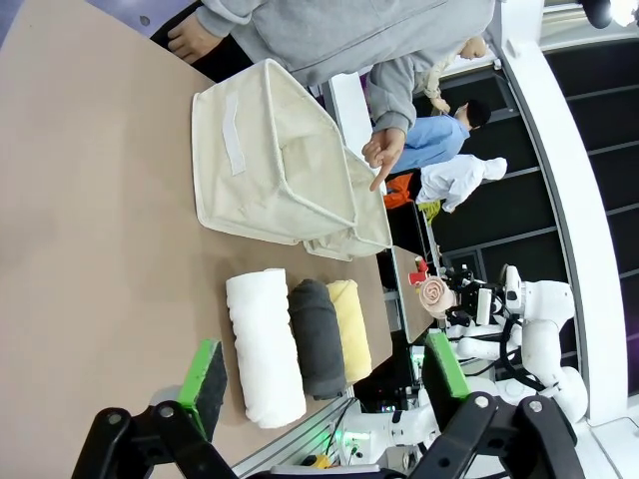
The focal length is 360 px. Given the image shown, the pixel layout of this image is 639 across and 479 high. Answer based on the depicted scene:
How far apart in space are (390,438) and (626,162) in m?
4.519

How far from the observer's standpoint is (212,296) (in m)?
0.460

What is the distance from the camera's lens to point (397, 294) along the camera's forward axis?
2124mm

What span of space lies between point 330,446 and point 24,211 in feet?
3.184

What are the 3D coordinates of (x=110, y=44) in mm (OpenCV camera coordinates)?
(-265, -255, 354)

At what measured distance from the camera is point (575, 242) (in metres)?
3.437

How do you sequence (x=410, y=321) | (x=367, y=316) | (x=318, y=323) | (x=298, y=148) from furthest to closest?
(x=410, y=321)
(x=367, y=316)
(x=298, y=148)
(x=318, y=323)

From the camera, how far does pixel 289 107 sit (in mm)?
594

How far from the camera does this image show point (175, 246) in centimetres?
41.7

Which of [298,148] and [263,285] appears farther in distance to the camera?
[298,148]

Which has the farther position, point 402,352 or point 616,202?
point 616,202

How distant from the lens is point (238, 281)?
1.509ft

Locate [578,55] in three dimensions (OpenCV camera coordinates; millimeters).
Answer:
(3478, -2544, 3451)

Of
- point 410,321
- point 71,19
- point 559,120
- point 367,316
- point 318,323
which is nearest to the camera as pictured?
point 71,19

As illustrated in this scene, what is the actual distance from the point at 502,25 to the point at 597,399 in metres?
4.569

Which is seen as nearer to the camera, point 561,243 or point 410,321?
point 410,321

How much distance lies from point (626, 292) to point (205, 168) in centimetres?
462.0

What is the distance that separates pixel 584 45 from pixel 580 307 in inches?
137.58

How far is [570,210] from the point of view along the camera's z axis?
3483mm

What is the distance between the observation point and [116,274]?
328 millimetres

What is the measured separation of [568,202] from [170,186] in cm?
438.4

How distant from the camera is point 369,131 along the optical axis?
5.761 feet

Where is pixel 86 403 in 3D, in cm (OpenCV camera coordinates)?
(-20.9, 14.3, 25.6)
